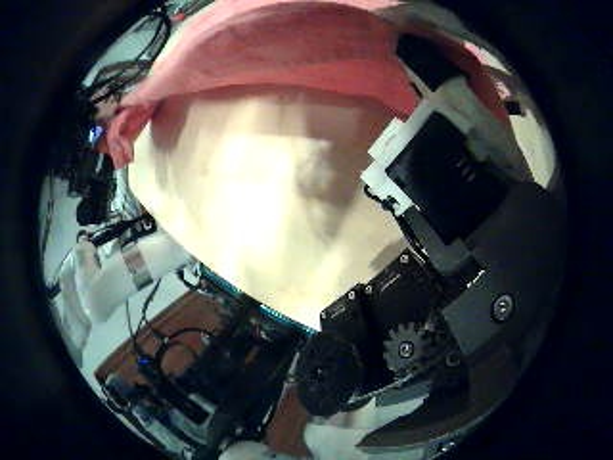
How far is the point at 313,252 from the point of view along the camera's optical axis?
0.130 meters

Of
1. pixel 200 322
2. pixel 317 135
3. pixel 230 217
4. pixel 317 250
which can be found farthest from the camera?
pixel 200 322

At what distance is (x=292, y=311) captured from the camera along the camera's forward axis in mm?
170

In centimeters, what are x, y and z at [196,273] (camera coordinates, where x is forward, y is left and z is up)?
(31.9, 27.8, -12.5)

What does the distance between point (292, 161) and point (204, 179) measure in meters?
0.118

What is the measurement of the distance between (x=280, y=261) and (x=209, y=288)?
32.1 cm

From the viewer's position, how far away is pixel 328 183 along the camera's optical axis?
10.6cm

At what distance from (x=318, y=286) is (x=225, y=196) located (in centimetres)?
13.9

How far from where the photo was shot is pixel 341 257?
122 mm

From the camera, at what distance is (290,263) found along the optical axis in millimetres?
144

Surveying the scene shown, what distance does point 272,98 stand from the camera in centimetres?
9.5

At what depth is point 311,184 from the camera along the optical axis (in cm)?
11.1

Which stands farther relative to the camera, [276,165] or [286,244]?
[286,244]

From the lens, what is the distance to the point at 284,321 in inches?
10.07

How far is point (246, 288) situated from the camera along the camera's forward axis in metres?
0.188

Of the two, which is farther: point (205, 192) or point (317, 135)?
point (205, 192)

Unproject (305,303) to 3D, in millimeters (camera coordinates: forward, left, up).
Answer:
(157, -5, -91)

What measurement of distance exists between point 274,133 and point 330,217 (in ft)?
0.275

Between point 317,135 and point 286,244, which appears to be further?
point 286,244

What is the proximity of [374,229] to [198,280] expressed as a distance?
1.425 ft

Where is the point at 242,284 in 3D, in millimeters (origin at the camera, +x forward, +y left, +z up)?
(188, 84, -83)

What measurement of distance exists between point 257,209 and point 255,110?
9.3cm

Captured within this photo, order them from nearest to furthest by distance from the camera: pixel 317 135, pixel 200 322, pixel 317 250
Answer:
1. pixel 317 135
2. pixel 317 250
3. pixel 200 322
